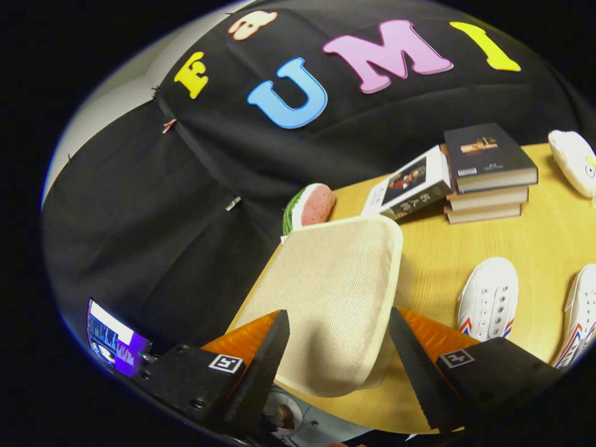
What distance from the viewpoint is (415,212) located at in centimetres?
44.7

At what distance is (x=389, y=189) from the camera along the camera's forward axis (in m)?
0.49

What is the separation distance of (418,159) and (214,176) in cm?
106.3

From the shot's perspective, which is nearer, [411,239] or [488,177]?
[488,177]

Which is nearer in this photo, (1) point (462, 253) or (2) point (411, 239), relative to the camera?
(1) point (462, 253)

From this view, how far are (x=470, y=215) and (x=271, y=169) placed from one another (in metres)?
0.89

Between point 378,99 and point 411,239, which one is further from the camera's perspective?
point 378,99

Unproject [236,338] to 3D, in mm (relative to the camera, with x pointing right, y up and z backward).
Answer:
(-41, -76, -99)

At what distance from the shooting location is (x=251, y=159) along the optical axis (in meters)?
0.99

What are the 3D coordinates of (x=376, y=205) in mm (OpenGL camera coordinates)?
(199, 54, -492)

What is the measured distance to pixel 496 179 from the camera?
21.7 cm

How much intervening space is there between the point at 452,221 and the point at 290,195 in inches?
32.86

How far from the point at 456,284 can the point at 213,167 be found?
48.74 inches

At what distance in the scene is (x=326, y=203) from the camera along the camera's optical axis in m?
0.69

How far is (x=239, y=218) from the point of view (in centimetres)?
120.4

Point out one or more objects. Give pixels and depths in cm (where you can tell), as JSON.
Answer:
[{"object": "black cloth wall", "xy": [142, 230]}, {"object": "white plush toy", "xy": [577, 162]}, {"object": "white-covered book", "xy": [410, 185], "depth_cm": 39.5}, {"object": "small lit screen", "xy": [114, 343]}, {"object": "dark cover", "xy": [487, 174], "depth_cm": 22.4}, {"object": "round light-wood table", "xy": [552, 236]}]

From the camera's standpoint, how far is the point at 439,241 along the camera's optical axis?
0.34 meters

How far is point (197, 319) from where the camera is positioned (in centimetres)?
89.7
